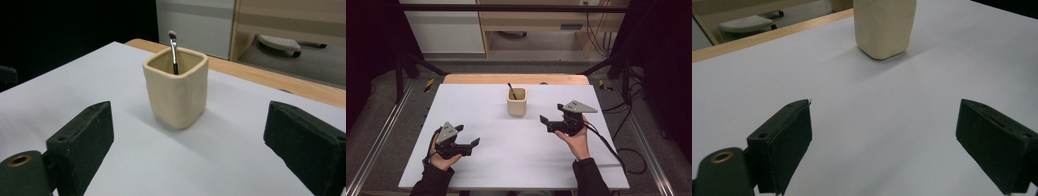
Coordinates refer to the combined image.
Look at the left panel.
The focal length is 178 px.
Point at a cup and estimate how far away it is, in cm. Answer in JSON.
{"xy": [176, 87], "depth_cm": 23.5}
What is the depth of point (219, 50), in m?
1.548
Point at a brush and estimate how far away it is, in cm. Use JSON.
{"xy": [174, 49], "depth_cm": 29.0}
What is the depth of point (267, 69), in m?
1.489
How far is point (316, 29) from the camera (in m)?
1.088
